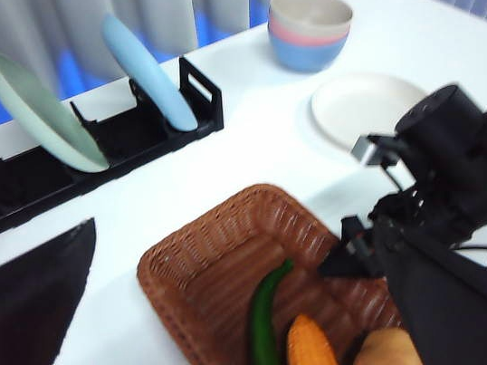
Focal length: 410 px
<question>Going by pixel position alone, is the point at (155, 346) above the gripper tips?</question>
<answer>Nope.</answer>
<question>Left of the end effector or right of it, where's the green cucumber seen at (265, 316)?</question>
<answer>Right.</answer>
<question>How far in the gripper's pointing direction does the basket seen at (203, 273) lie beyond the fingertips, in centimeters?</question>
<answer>28 cm more.</answer>
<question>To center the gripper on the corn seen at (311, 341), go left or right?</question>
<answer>Confirmed: right.</answer>
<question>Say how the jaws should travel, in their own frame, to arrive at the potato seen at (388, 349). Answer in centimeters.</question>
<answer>It's 13 cm to the right, 21 cm down and 16 cm forward in the gripper's frame.</answer>
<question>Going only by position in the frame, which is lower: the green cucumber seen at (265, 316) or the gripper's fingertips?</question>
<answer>The green cucumber seen at (265, 316) is lower in the frame.</answer>
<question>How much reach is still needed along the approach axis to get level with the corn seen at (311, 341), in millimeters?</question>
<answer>Looks like 182 mm.</answer>
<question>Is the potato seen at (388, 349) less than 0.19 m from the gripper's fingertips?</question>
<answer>Nope.</answer>
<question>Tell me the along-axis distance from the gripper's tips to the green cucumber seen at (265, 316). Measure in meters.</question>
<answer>Close to 0.22 m.</answer>
